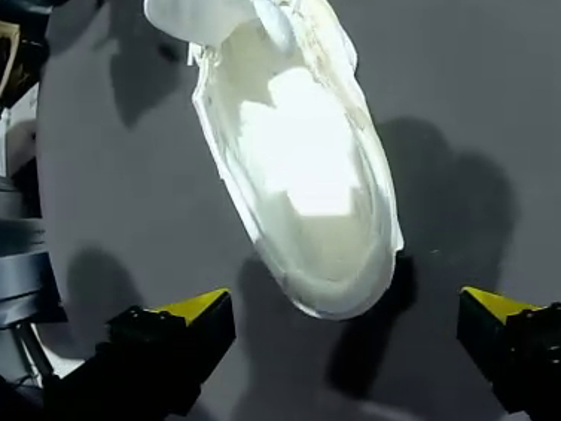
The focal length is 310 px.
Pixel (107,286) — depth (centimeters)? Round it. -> 30 centimeters, roughly.
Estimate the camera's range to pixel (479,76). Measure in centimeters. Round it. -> Approximately 21 centimeters.
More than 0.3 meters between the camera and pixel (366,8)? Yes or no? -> no
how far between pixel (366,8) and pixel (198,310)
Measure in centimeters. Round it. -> 27 centimeters
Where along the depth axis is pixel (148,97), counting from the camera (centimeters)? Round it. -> Approximately 28 centimeters.
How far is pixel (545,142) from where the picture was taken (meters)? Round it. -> The camera is 0.19 meters from pixel (545,142).
